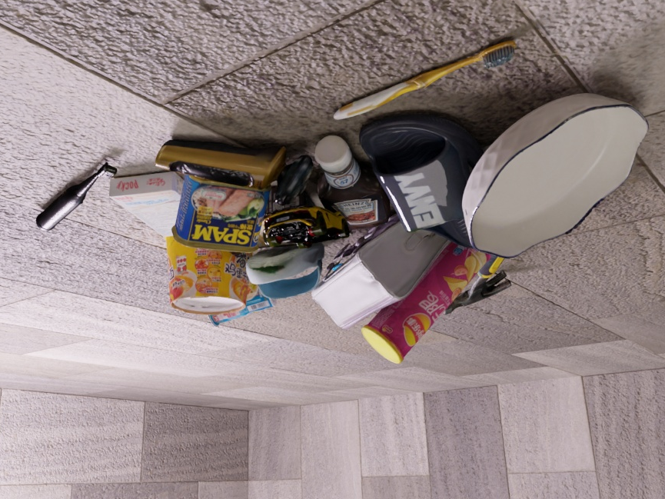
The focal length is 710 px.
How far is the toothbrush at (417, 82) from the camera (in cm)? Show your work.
Edges: (332, 115), (515, 48)
Real span parallel to the image plane ≈ 17.8 cm
Apparent span = sqrt((515 - 332)^2 + (115 - 48)^2) = 195 px
Distance = focal length * real span / apparent span = 710 * 17.8 / 195 = 64.8 cm
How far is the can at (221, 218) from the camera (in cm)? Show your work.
Edges: (179, 200), (265, 214)
Real span parallel to the image plane ≈ 10.1 cm
Apparent span = sqrt((265 - 179)^2 + (214 - 200)^2) = 87 px
Distance = focal length * real span / apparent span = 710 * 10.1 / 87 = 82.4 cm
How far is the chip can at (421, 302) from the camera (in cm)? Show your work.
Edges: (471, 248), (379, 354)
Real span parallel to the image plane ≈ 20.0 cm
Apparent span = sqrt((471 - 379)^2 + (354 - 248)^2) = 140 px
Distance = focal length * real span / apparent span = 710 * 20.0 / 140 = 101.4 cm
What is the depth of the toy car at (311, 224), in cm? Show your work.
Edges: (263, 228), (348, 224)
Real span parallel to the image plane ≈ 10.1 cm
Apparent span = sqrt((348 - 263)^2 + (228 - 224)^2) = 85 px
Distance = focal length * real span / apparent span = 710 * 10.1 / 85 = 84.4 cm
